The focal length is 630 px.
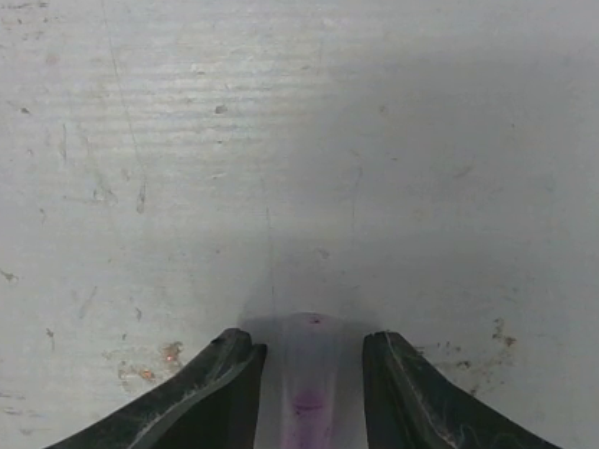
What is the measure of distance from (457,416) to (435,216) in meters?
0.065

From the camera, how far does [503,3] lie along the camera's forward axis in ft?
0.451

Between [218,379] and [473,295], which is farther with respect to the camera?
[473,295]

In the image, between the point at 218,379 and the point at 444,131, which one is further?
the point at 444,131

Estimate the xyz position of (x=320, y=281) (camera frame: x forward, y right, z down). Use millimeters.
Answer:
(148, 5, 14)

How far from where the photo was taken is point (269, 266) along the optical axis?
0.148 m

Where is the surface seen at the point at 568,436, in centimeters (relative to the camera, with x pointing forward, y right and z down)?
(14.9, 6.7, 5.3)

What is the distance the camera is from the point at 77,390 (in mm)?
156

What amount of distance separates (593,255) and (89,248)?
0.119 meters

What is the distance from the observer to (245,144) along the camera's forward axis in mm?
145

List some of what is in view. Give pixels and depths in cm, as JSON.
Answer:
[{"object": "pink-purple cap", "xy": [307, 407], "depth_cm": 15.2}, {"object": "table", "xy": [581, 134], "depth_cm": 14.0}]

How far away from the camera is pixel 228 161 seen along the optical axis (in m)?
0.146

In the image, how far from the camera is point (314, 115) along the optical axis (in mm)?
143

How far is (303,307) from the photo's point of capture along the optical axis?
149 mm

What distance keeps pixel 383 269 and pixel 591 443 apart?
6.9 cm

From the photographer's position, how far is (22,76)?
146 millimetres

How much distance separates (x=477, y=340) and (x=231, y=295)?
2.37 inches
